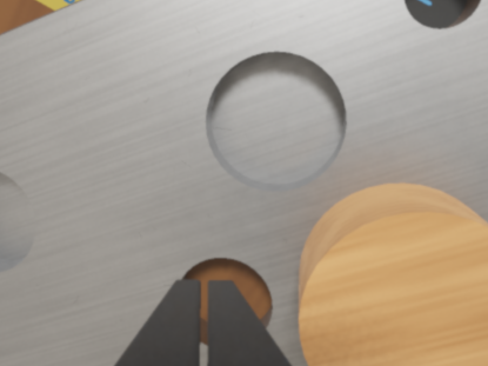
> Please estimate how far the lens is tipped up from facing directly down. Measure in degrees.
13
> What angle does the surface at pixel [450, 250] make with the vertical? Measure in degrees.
90
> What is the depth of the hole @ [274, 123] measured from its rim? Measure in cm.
1
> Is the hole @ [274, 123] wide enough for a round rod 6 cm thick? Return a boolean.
False
